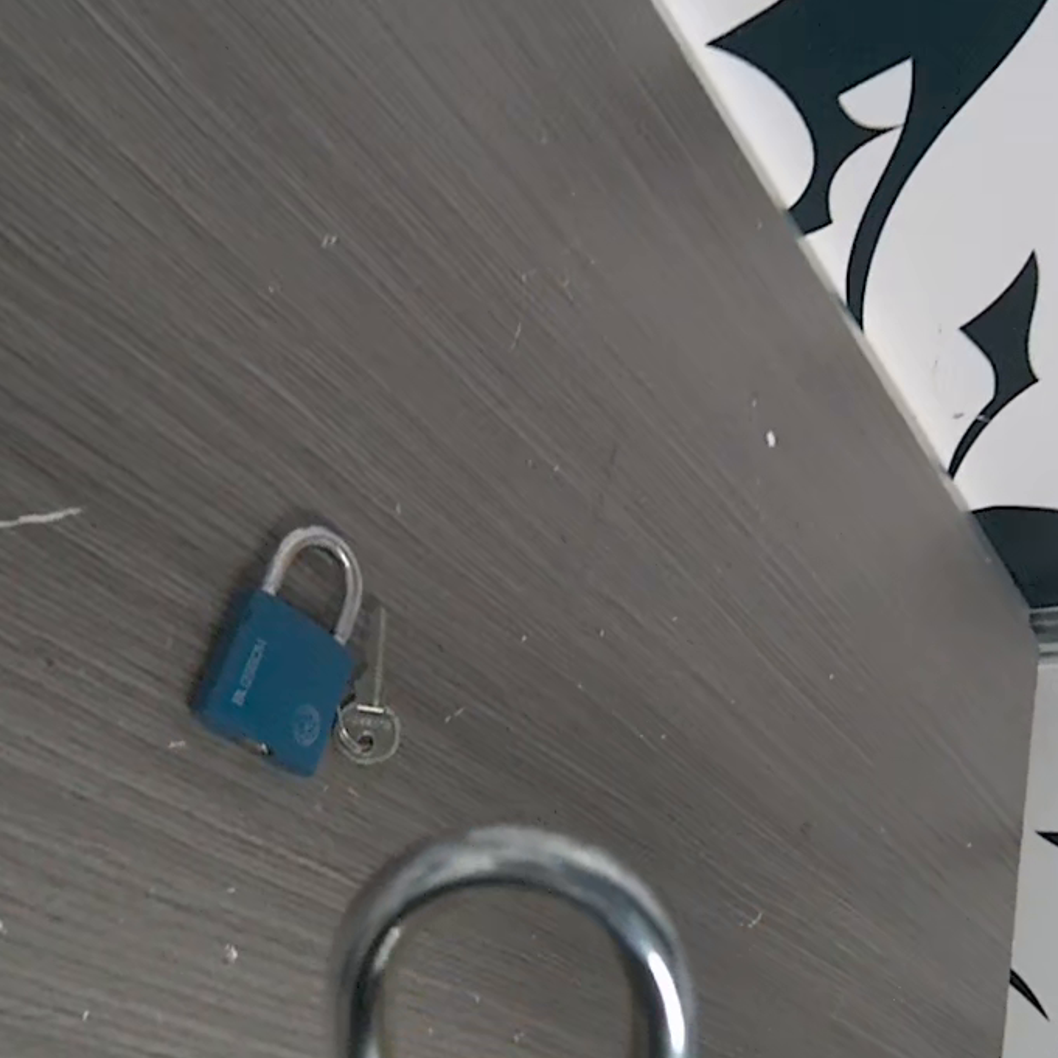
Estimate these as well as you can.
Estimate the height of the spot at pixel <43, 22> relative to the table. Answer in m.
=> Its height is 0.000 m.
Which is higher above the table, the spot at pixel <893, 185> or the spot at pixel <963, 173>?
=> It's the spot at pixel <963, 173>.
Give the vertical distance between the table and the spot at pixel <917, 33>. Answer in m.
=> Its height is 0.071 m.
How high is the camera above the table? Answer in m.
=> The camera is at 0.243 m.
